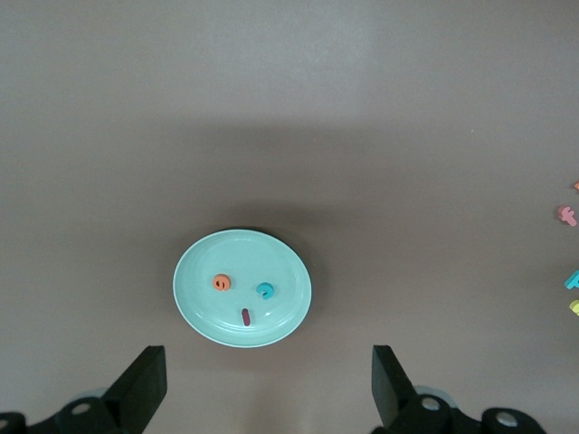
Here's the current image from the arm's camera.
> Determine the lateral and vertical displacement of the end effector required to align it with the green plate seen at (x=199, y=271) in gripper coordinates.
It's 12.5 cm left and 4.2 cm down.
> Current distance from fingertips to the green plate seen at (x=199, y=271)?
Estimated at 36.6 cm.
